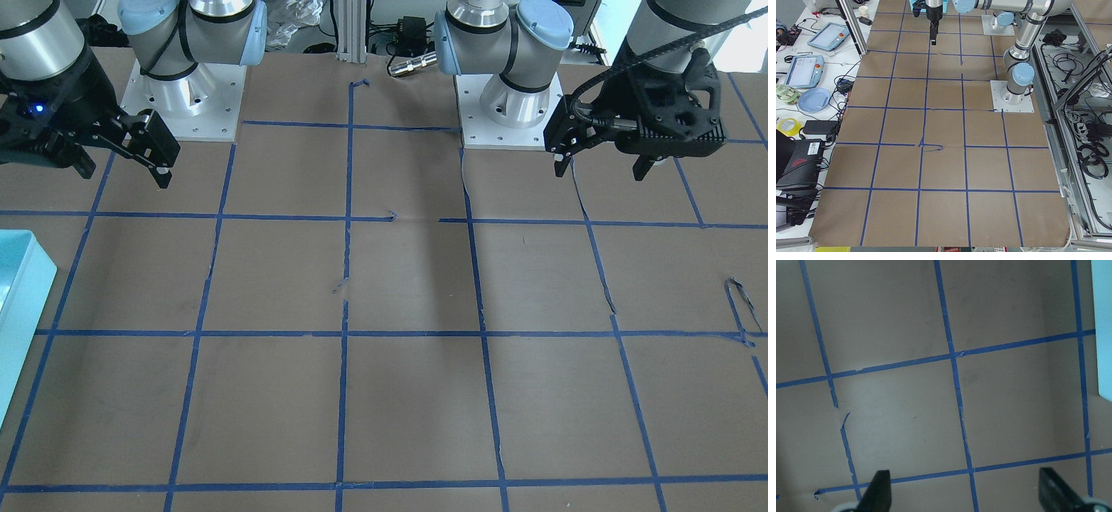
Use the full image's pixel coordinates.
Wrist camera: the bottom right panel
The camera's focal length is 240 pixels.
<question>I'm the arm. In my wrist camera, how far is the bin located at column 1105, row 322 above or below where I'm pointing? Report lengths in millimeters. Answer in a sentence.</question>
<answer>In the gripper's frame, the bin located at column 1105, row 322 sits relative to its pointing line, up or down, at 142 millimeters up.</answer>
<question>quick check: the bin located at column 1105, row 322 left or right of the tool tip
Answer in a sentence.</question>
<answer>Measured against the claw, the bin located at column 1105, row 322 lies right.</answer>
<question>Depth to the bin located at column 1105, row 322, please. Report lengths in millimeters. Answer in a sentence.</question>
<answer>The bin located at column 1105, row 322 is at a depth of 410 millimeters.</answer>
